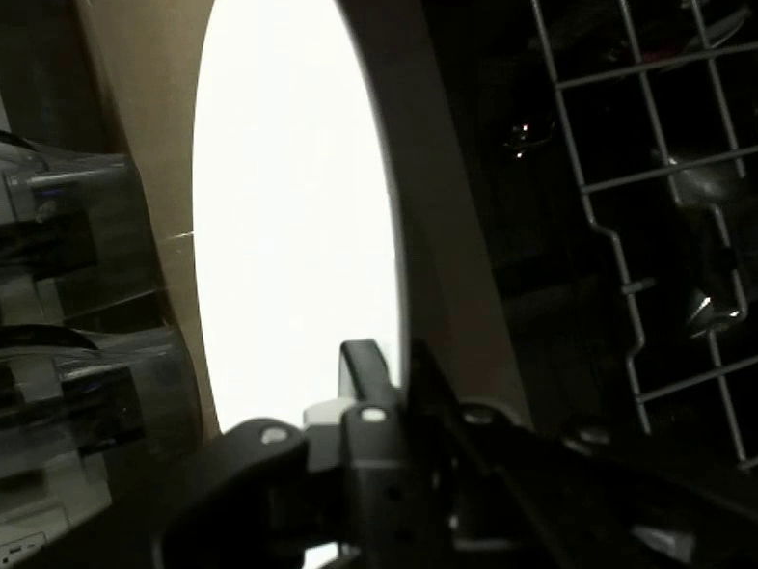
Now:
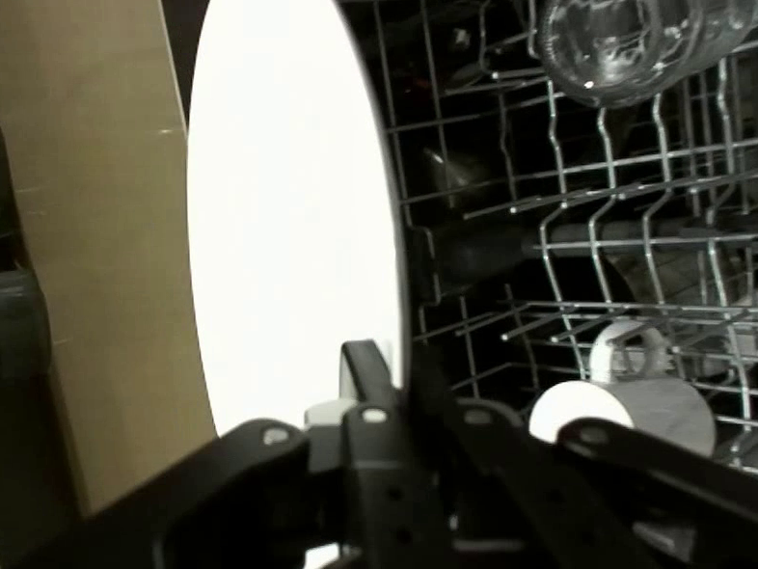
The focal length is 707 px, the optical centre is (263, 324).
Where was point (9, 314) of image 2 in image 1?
[153, 378]
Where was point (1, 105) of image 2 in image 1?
[136, 146]
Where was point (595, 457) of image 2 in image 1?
on the gripper
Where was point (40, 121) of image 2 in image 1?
[168, 136]
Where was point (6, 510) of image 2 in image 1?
out of view
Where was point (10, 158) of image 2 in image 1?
[149, 200]
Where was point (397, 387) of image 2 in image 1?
on the gripper
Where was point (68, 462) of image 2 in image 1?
hidden
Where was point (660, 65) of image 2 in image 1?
out of view
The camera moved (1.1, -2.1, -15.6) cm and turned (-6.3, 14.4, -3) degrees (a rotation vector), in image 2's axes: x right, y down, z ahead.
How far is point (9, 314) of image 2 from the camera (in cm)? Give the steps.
Match in image 1: (153, 378)
Lens distortion: small
Corrected for the turn = (153, 378) rotated by (6.3, -14.4, 3) degrees = (-41, 290)
Parallax in x = -41 - 9 = -50 px
Pixels from centre = -41 - 263 = -304 px
Depth = (focal length * move right - pixels from centre * move ahead) / parallax = (707 * 1.1 - (-304) * (-15.6)) / (-50) = (777.7 - 4742.4) / (-50) = -3964.7 / (-50) = 79.3 cm
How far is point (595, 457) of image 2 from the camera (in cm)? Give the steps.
Match in image 1: it moves with the camera, so can't triangulate
Depth: about 11.8 cm
